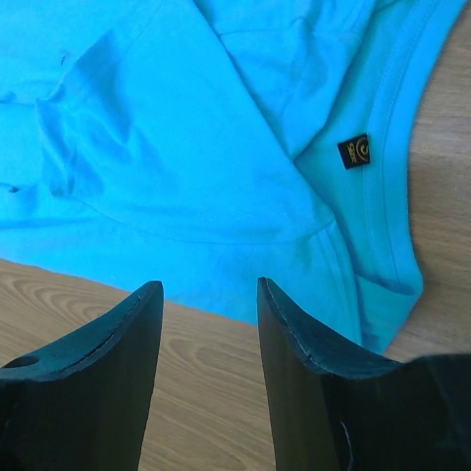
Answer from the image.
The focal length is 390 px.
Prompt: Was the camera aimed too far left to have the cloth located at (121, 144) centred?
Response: No.

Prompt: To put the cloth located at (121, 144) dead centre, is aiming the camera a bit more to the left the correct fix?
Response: Yes.

